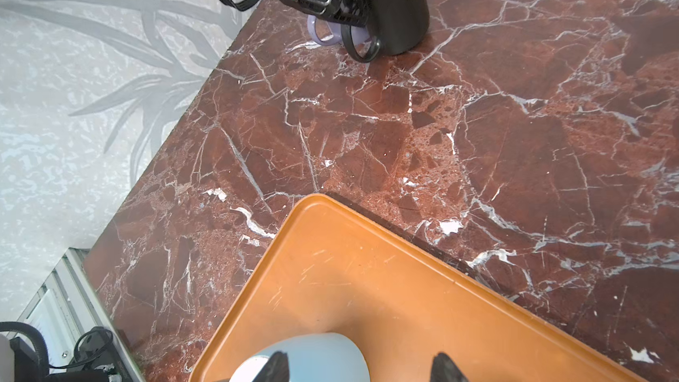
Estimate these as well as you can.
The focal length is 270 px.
Input: If the picture were mirrored top-to-bottom, would the pale blue mug at column 335, row 375 then sit nearer the bottom edge than the black mug at column 397, row 9?
Output: no
Input: If the gripper moved a little to the left in this view, would it get closer to the black mug at column 397, row 9?
Output: no
